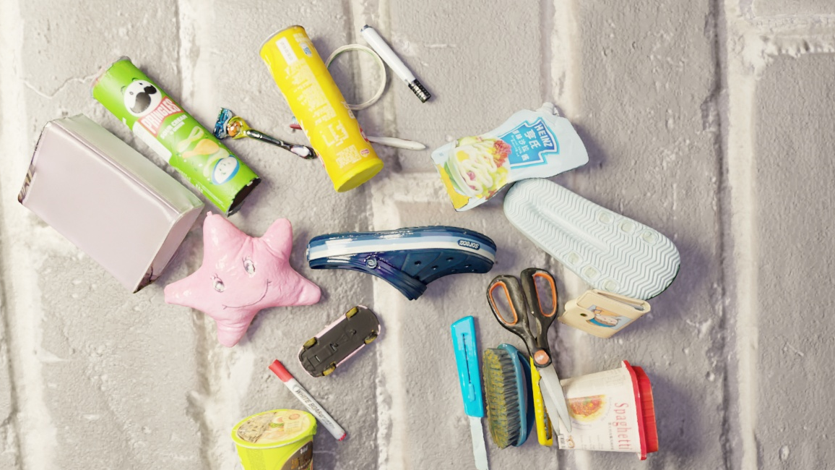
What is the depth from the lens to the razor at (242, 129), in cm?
89.9
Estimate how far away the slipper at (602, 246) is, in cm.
89.4
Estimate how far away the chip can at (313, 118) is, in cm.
86.0
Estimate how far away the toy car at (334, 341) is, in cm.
91.2
